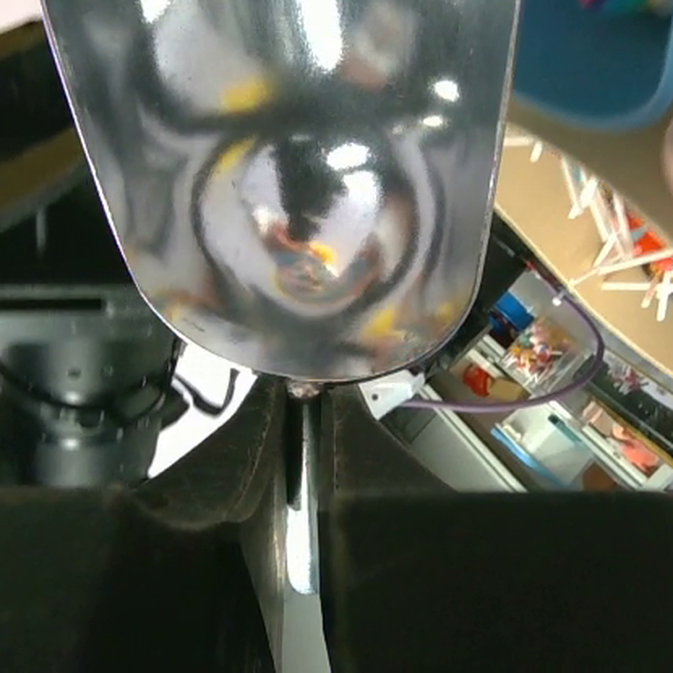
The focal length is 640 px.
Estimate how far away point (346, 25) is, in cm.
7.7
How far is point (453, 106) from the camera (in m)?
0.09
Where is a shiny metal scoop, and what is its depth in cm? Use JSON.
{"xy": [286, 65], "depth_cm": 8.0}
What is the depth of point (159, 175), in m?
0.09
